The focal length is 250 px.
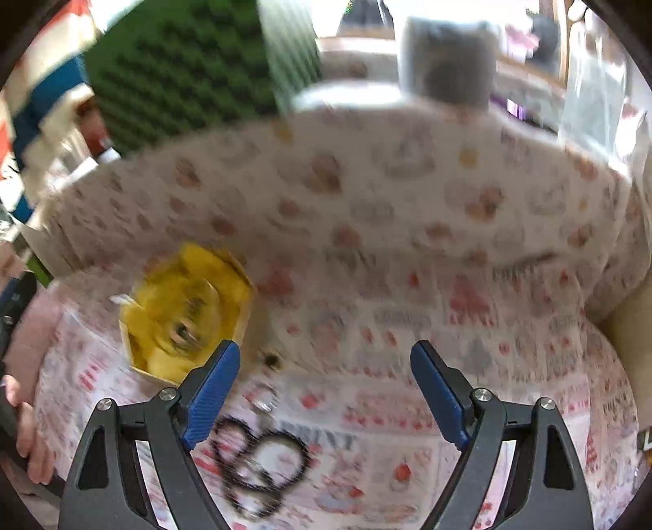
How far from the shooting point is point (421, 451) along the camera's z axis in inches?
4.95

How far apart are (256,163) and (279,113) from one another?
6.1cm

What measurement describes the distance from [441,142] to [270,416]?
0.222m

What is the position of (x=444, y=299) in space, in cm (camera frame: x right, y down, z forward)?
(10.2, 2.0, 19.9)

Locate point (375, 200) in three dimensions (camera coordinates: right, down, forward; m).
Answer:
(0.039, -0.060, 0.192)

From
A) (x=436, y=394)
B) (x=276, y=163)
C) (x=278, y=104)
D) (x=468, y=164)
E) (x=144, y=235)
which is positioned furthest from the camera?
(x=144, y=235)

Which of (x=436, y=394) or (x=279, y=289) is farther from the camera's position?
(x=279, y=289)

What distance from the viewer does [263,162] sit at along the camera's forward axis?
0.179 m

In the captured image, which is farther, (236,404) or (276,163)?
(276,163)

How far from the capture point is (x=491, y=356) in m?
0.160

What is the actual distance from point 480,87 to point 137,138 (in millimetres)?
272

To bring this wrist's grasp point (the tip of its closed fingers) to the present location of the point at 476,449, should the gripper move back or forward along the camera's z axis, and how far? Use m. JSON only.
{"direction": "back", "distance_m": 0.084}

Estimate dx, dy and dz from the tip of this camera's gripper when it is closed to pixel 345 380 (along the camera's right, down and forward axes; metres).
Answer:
(0.013, 0.037, 0.035)

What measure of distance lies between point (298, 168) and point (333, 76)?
12.6 centimetres

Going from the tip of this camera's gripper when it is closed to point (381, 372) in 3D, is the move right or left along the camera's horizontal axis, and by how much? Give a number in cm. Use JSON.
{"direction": "right", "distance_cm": 3.8}

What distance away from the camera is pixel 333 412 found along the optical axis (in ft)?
0.495

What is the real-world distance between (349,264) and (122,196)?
0.297 metres

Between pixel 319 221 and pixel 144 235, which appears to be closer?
pixel 319 221

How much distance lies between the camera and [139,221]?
26.4cm

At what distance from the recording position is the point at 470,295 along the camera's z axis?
199 mm

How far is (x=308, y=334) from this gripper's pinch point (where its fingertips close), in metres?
0.065

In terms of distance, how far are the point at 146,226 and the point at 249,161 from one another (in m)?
0.204

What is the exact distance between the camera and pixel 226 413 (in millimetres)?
154

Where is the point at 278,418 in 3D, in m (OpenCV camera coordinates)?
(-0.033, 0.099, 0.151)

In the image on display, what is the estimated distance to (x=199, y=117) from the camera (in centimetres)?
12.8

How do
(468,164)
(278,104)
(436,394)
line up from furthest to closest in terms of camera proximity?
1. (468,164)
2. (278,104)
3. (436,394)

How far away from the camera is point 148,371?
14.5cm
